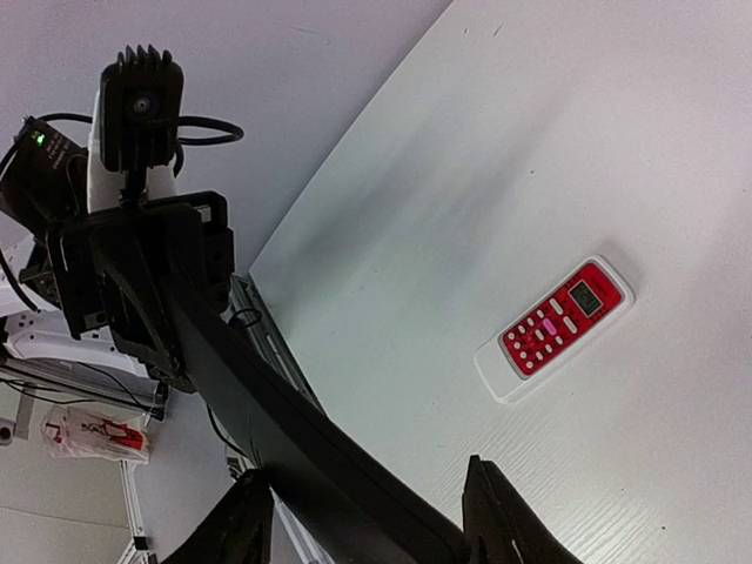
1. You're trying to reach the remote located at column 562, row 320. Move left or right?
I'd say right.
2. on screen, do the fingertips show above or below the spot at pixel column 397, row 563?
The fingertips appear above the spot at pixel column 397, row 563 in the shot.
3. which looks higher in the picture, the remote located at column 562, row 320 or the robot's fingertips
The remote located at column 562, row 320 is higher in the picture.
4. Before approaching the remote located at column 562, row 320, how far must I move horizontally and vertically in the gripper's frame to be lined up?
Move the gripper 5.9 in to the right and 2.4 in down.
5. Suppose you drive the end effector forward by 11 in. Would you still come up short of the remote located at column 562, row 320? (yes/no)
No
